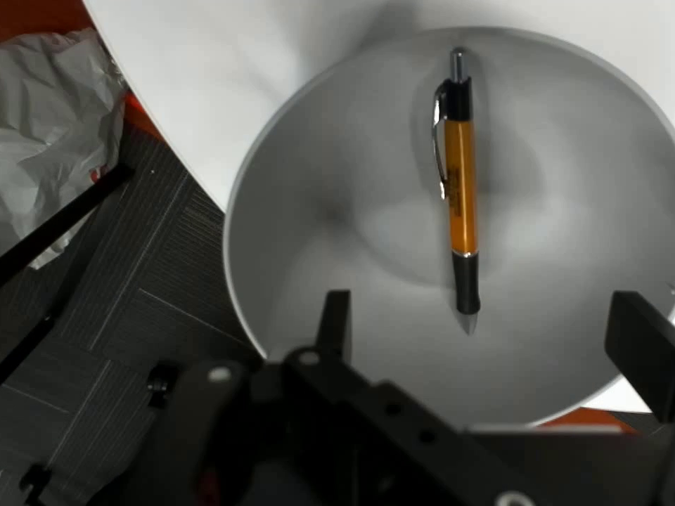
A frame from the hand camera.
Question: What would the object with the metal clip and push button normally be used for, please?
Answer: It is normally used for writing on paper.

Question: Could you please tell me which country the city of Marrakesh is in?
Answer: Marrakesh is in Morocco.

Question: distance camera point <190, 123>
Answer in m.
Answer: The estimated depth of point <190, 123> from the camera is 0.238 metres.

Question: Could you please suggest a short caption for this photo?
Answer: Orange pen in a grey bowl

Question: Is point <115, 107> more in the foreground than the bowl at pixel <582, 176>?
Answer: No.

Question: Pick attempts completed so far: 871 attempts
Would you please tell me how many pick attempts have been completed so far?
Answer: So far, 871 attempts have been completed.

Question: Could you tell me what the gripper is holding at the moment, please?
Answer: It isn't holding anything.

